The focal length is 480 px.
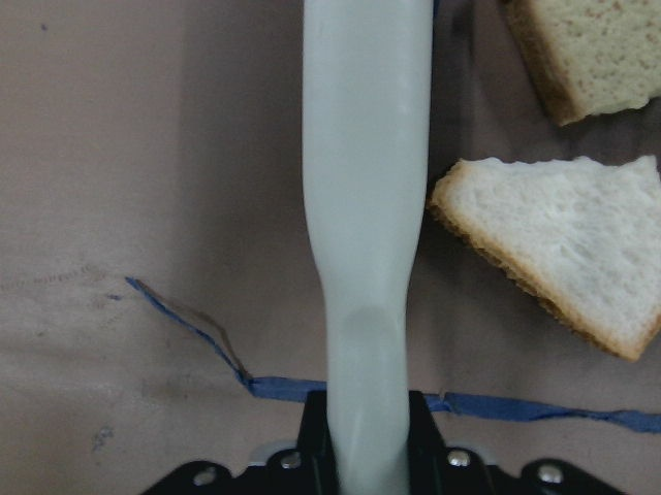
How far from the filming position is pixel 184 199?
20.0 centimetres

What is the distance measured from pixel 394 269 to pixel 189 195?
9.9 centimetres

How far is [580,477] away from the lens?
10.3cm

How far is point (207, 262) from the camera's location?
0.202m

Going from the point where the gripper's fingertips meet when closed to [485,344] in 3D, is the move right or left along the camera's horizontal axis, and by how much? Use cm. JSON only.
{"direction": "right", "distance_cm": 5.3}

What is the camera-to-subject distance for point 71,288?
0.664 ft

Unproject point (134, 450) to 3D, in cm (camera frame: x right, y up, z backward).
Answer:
(-8.6, -8.7, -20.7)

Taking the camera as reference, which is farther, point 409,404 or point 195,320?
point 195,320

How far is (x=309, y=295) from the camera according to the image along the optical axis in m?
0.204

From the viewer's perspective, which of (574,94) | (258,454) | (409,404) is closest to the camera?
(409,404)

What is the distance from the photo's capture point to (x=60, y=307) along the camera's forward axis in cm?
20.3

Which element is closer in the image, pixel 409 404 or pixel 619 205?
pixel 409 404

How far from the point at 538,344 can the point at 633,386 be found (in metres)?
0.047

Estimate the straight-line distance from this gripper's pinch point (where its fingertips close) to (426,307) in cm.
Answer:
6.2

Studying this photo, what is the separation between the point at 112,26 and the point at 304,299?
13.7 centimetres

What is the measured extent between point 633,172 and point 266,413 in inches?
7.09

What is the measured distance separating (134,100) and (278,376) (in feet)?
0.428

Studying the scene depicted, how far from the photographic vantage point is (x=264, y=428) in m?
0.208

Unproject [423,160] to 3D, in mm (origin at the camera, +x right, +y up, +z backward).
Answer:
(29, 28, -152)

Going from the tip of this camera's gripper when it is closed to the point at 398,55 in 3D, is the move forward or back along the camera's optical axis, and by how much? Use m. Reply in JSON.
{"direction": "back", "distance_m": 0.019}

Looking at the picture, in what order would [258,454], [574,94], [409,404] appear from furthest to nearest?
[258,454]
[574,94]
[409,404]

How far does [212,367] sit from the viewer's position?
0.674 ft

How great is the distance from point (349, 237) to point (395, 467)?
6.7 cm

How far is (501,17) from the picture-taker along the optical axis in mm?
197

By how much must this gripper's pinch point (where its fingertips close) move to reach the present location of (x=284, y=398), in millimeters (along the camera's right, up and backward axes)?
(-33, -7, -47)

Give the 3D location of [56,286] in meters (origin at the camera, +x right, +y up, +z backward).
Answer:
(-0.117, -0.016, -0.202)
